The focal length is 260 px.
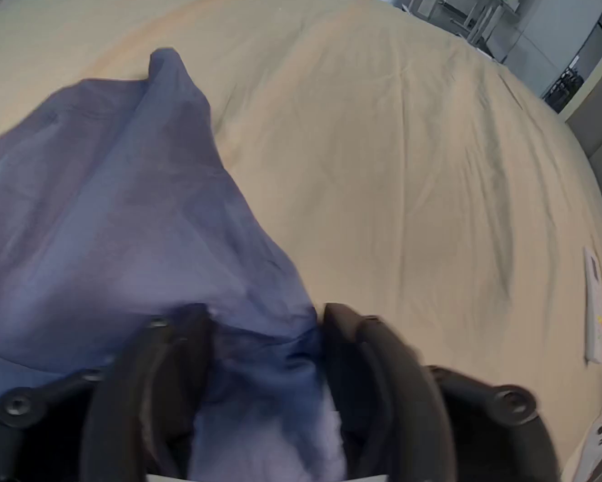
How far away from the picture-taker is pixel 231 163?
5.23 inches

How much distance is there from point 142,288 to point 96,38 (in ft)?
0.86

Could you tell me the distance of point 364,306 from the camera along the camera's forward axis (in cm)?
12.3

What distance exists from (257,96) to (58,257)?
15.8 centimetres

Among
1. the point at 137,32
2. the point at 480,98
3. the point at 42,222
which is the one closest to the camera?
the point at 42,222

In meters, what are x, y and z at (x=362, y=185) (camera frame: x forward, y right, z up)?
(0.149, 0.037, 0.032)

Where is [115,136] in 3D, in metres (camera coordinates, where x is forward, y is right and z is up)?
(0.120, -0.113, 0.060)

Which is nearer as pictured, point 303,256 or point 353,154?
point 303,256

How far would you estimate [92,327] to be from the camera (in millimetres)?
89

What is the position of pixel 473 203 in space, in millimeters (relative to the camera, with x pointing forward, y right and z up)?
(171, 133, 23)

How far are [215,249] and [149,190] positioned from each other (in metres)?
0.05

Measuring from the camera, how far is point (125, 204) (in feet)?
0.35

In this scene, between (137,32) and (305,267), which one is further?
(137,32)

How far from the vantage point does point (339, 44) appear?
0.21 meters

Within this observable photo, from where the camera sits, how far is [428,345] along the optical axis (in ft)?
0.41

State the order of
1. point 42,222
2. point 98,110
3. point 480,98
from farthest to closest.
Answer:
point 480,98 → point 98,110 → point 42,222

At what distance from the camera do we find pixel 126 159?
111 mm

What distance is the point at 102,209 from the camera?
0.331 feet

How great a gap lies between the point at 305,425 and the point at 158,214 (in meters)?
0.12

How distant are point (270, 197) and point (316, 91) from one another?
0.340ft

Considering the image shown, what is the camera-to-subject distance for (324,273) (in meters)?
0.12

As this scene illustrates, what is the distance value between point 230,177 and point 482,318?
17.6cm
